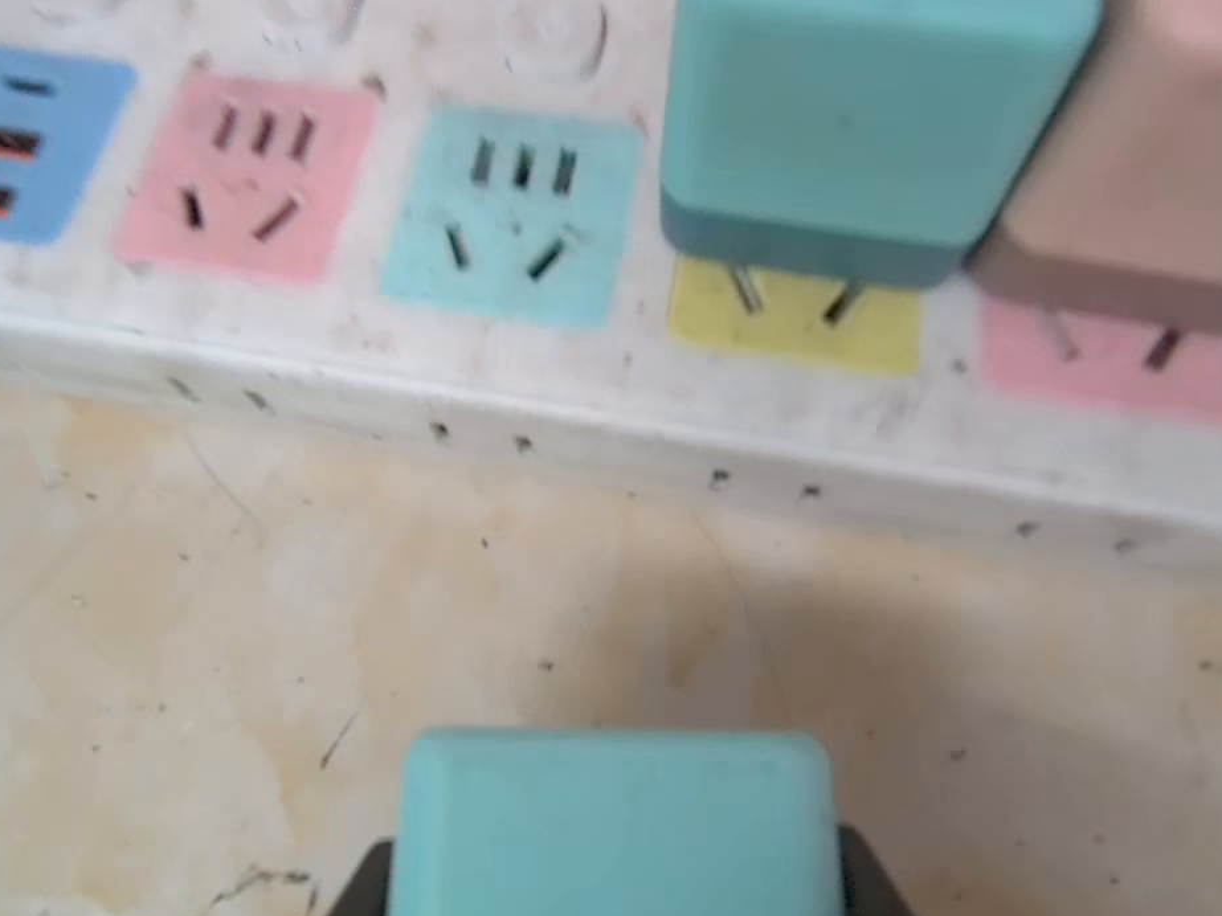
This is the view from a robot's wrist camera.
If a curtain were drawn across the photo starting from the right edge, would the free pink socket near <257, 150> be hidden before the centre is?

no

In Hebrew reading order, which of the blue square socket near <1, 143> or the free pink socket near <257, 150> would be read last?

the blue square socket

